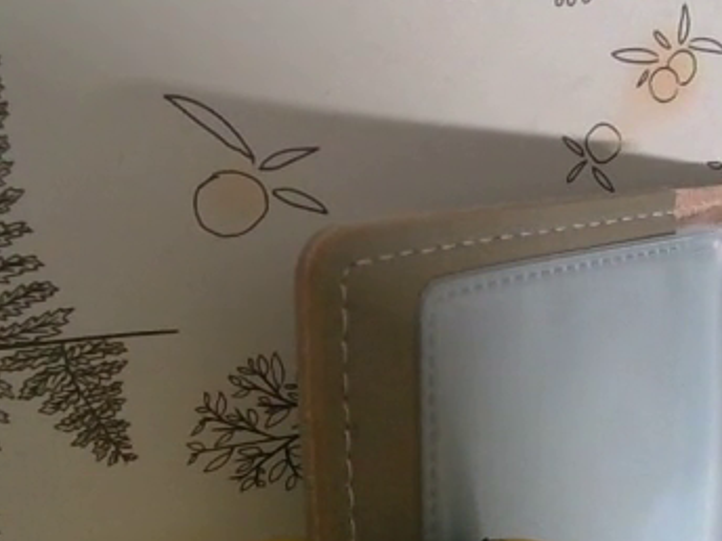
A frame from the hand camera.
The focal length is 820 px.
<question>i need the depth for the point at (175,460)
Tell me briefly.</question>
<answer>The estimated depth of the point at (175,460) from the camera is 99 mm.</answer>
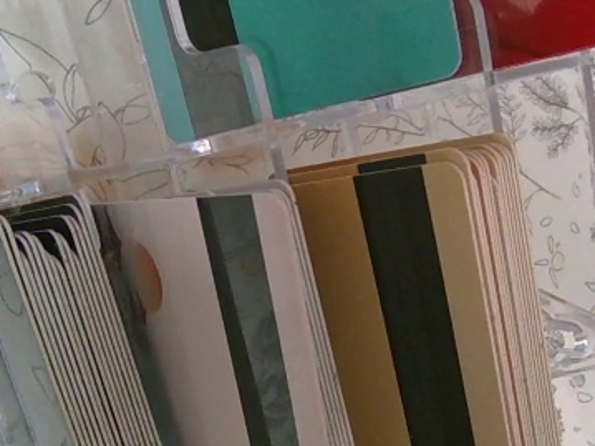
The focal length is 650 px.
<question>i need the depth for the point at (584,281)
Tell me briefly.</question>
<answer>The estimated depth of the point at (584,281) from the camera is 267 mm.</answer>
